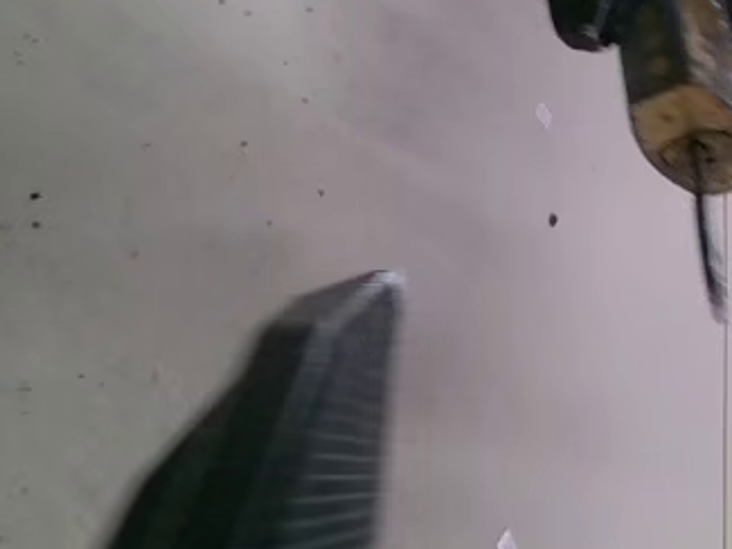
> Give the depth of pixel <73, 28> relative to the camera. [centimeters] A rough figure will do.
13 cm.
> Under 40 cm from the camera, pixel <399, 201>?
yes
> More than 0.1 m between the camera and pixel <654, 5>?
no
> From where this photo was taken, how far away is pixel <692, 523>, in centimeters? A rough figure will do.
Approximately 23 cm.
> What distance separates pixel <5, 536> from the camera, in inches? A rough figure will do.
The depth is 4 in.
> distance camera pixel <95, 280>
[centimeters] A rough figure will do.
I'd estimate 12 cm.
